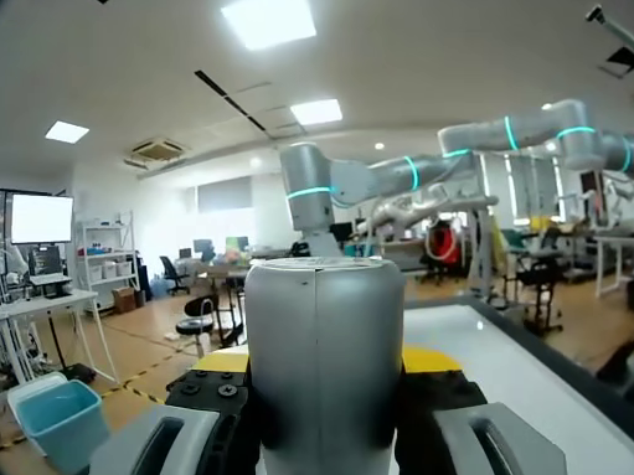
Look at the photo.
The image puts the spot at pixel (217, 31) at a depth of 1.5 metres.
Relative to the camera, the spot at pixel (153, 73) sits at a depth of 1.7 metres.
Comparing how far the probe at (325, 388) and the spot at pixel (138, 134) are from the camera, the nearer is the probe at (325, 388).
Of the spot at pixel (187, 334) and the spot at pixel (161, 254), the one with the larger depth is the spot at pixel (161, 254).
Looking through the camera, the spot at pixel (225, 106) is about 2.7 metres away.
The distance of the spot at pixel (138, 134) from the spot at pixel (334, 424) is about 4.0 metres.
